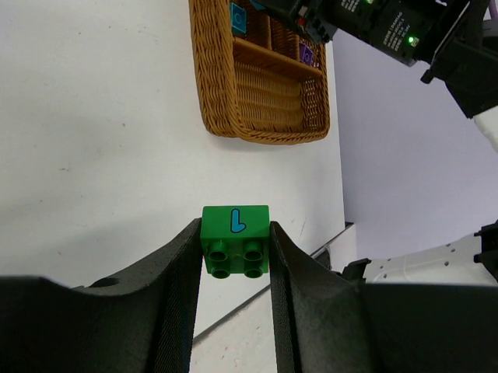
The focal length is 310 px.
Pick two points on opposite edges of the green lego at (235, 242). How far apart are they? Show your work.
True size ~ 3.4 cm
Endpoints: (235, 206), (235, 273)
Size in pixels = 273 - 206 = 67 px
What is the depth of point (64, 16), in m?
0.278
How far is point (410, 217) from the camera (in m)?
0.770
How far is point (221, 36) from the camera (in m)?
0.362
